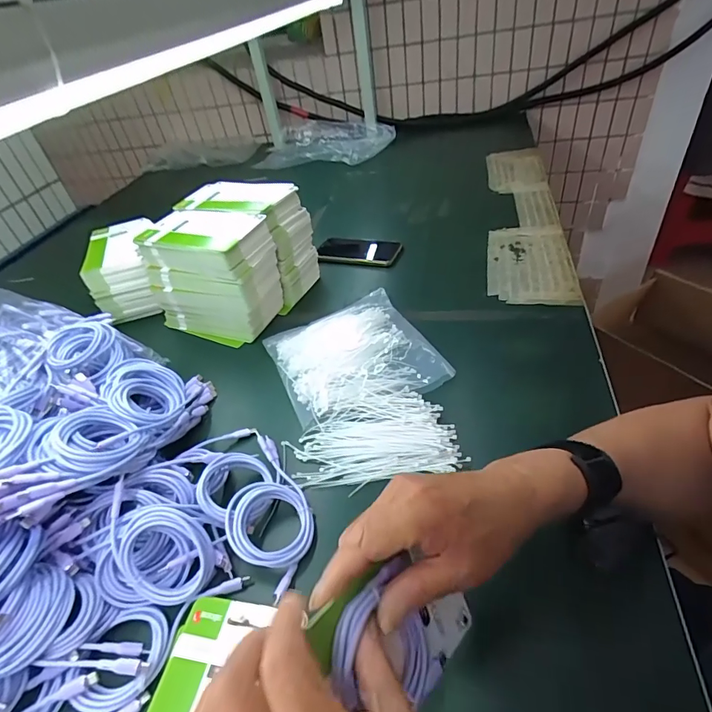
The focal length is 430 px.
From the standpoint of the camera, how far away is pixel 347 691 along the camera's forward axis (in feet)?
0.749

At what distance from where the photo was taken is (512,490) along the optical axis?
0.933 feet

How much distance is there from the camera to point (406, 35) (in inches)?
47.02

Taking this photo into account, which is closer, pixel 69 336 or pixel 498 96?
pixel 69 336

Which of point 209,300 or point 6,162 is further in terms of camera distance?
point 6,162

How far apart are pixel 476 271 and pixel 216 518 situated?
57.3cm

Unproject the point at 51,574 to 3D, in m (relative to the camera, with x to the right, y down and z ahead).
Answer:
(-0.268, 0.193, 0.375)

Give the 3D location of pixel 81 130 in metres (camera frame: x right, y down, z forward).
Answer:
(-1.004, -0.826, 1.584)

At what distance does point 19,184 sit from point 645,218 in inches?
87.46

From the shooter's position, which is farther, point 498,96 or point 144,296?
point 498,96

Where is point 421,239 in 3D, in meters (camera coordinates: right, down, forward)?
(0.131, -0.232, 0.855)

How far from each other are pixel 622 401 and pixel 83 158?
199.2cm

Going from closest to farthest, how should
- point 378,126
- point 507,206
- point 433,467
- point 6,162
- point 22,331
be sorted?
point 433,467 → point 22,331 → point 507,206 → point 378,126 → point 6,162

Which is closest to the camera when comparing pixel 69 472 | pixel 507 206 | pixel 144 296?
pixel 69 472

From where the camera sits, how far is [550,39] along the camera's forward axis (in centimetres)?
105.2

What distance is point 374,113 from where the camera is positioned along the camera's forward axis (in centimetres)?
127.5

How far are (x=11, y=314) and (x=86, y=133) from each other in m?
1.339

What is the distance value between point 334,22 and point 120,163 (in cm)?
98.9

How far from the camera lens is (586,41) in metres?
1.044

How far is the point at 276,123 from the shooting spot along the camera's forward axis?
141.3 centimetres

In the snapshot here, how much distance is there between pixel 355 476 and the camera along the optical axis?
0.455m

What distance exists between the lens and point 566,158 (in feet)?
4.149

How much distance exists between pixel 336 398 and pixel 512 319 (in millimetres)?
275
